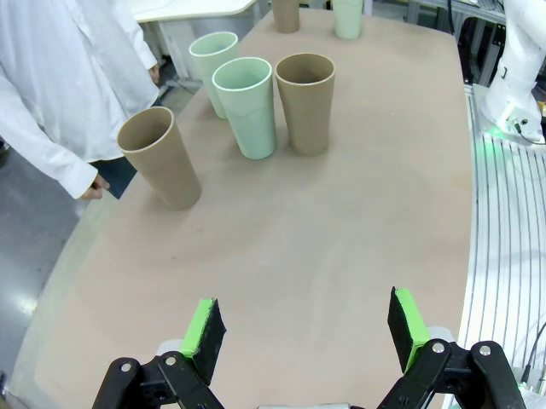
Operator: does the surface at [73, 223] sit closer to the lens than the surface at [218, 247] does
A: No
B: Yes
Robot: A
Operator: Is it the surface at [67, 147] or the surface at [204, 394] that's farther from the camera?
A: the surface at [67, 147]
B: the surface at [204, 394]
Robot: A
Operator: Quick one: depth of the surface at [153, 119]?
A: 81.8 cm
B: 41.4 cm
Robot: B
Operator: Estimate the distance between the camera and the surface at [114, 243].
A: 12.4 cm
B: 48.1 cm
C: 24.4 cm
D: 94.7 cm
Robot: B
